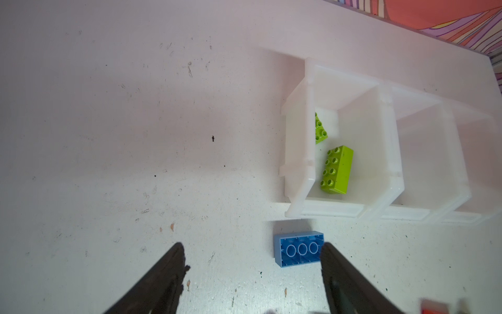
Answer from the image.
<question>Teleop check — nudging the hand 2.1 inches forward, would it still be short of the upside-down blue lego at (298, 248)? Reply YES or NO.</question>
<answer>YES</answer>
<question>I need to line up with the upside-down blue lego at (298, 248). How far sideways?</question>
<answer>2.4 inches to the right to line up with the upside-down blue lego at (298, 248).</answer>
